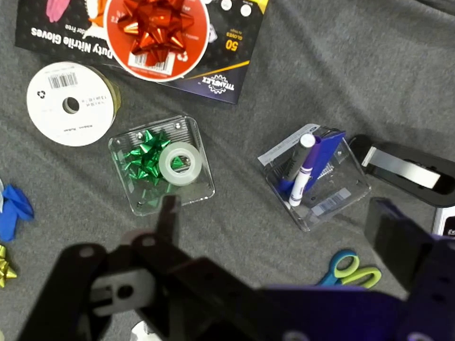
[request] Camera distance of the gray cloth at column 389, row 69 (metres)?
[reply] Approximately 0.449m.
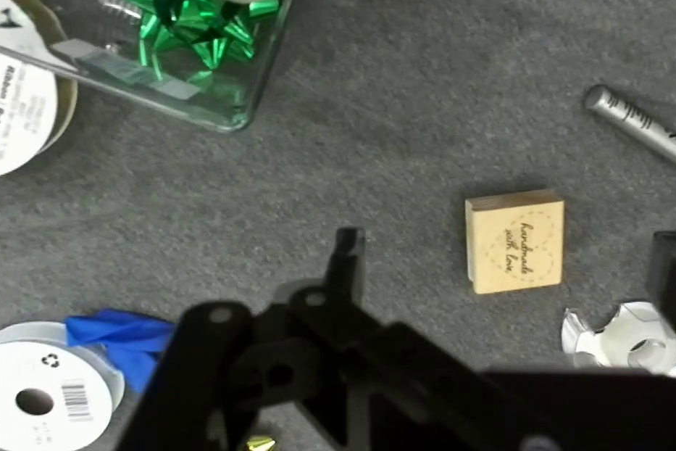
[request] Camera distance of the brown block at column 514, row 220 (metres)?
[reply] Approximately 0.288m.
